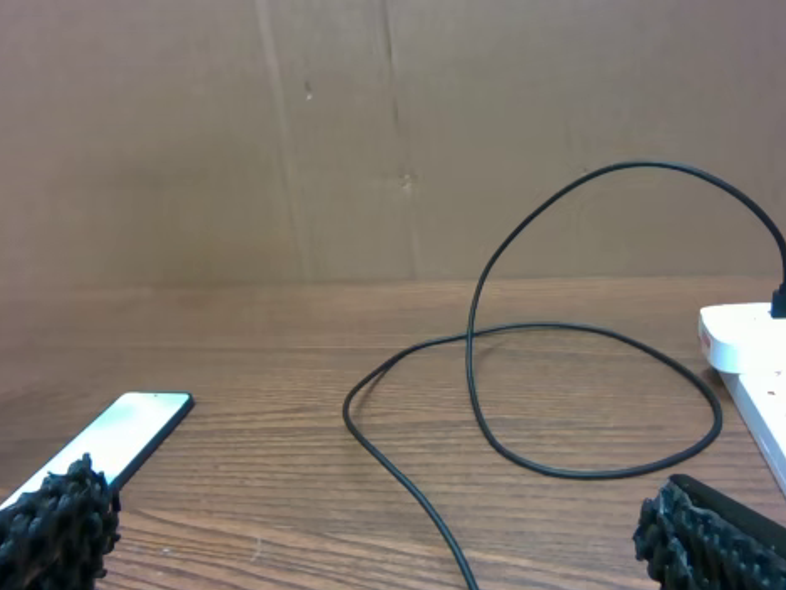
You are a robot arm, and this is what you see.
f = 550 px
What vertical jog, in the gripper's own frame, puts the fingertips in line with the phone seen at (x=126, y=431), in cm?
Down by 20.9 centimetres.

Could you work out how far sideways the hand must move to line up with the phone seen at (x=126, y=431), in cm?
Left by 21.9 centimetres.

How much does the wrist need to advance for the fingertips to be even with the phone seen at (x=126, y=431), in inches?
11.2 inches.

